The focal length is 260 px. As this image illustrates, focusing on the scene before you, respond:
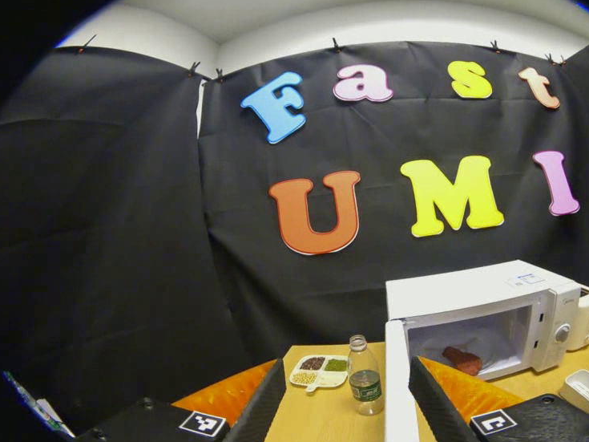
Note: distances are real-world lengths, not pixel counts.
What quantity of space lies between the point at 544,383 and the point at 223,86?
1.550 metres

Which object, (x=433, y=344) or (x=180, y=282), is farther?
(x=180, y=282)

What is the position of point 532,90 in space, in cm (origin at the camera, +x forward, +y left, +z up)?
(60.0, -94.4, 72.3)

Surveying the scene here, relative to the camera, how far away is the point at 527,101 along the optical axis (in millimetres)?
619

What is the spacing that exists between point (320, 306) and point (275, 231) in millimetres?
319

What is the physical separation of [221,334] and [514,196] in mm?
1170

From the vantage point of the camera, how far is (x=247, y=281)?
866 mm

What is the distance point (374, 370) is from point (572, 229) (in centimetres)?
95.7

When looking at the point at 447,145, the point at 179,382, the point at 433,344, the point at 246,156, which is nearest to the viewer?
the point at 433,344

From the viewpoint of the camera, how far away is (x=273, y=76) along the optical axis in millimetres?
919

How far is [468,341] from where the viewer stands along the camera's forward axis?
0.453 meters

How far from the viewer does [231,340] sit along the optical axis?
31.59 inches

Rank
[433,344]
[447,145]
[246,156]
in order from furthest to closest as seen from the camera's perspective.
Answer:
[246,156] > [447,145] > [433,344]

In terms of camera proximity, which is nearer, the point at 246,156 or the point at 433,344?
the point at 433,344

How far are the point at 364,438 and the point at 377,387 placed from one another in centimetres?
12.6

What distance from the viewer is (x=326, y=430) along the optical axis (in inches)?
13.07

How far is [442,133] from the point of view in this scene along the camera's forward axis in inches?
29.58

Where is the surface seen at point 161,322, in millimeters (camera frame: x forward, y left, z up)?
(648, 423, -318)

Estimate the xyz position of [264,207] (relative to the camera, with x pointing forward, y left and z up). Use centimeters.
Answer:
(87.1, 10.5, 5.4)

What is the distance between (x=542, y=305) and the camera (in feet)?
0.911

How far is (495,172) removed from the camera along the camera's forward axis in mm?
682

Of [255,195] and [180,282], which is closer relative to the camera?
[180,282]

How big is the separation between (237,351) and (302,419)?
0.481 meters
